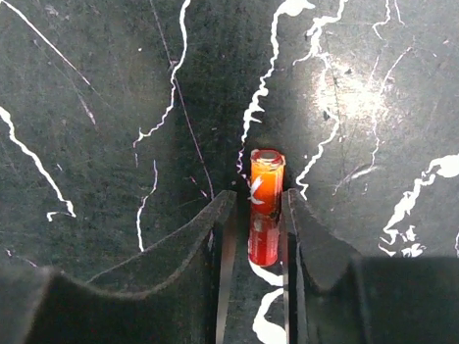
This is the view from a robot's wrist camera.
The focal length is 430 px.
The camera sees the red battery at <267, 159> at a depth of 14 cm.
